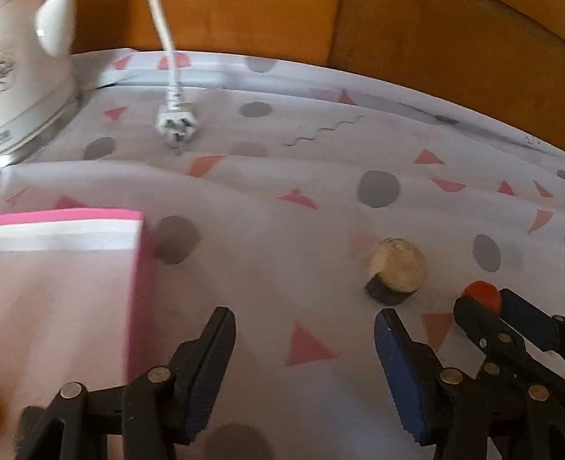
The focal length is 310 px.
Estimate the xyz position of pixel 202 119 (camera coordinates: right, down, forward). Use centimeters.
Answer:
(-7.2, -9.7, 25.7)

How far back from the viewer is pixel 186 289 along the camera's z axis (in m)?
0.158

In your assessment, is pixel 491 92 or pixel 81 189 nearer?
pixel 81 189

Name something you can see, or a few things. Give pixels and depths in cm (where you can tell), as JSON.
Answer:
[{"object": "pink tray", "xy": [134, 278], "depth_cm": 12.6}, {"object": "white teapot", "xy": [9, 79]}]

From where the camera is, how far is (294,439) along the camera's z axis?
0.118 meters

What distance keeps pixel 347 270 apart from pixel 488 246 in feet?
0.405

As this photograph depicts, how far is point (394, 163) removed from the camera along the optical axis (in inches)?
9.55

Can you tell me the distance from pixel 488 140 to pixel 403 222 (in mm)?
211

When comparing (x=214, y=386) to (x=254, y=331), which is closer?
(x=214, y=386)

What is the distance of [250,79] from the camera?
28.3 centimetres

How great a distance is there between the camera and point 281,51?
0.297 meters

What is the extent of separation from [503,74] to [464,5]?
0.323 feet

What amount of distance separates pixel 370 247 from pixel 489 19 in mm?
289

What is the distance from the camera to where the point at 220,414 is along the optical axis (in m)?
0.122

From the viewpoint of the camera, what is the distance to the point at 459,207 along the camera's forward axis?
20.7 cm

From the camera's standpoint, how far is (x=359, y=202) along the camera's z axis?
8.15 inches

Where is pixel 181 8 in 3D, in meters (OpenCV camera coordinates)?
(-0.113, -0.236, 0.261)

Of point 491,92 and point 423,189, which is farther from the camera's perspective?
point 491,92
